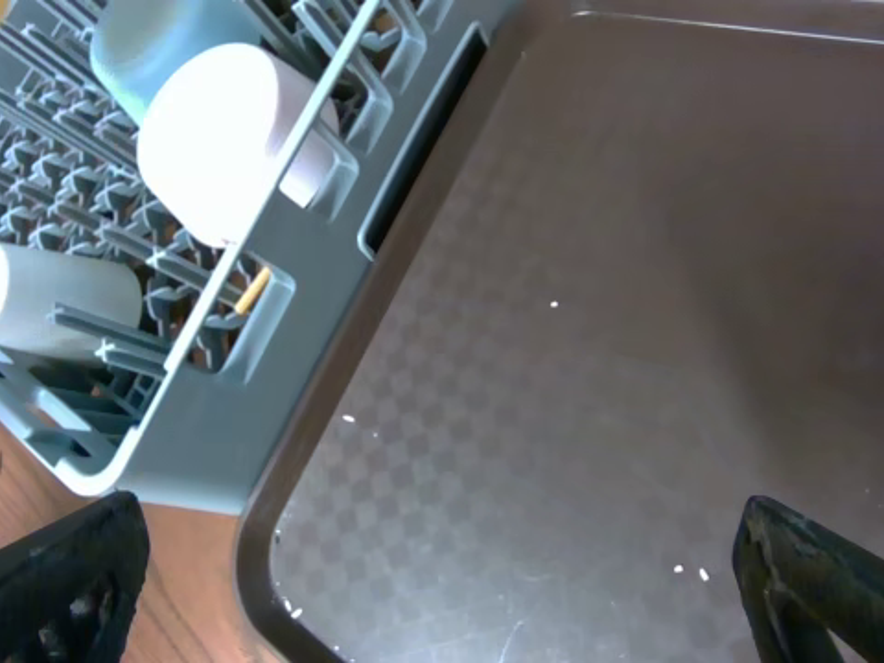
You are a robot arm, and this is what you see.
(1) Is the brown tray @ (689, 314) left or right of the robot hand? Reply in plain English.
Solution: Right!
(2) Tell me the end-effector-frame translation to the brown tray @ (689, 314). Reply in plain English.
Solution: You'd move 118 millimetres to the right, 37 millimetres down and 183 millimetres forward.
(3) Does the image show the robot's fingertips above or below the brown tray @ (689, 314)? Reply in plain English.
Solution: The robot's fingertips appear below the brown tray @ (689, 314) in the image.
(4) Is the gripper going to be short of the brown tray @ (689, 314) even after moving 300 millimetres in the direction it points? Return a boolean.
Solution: False
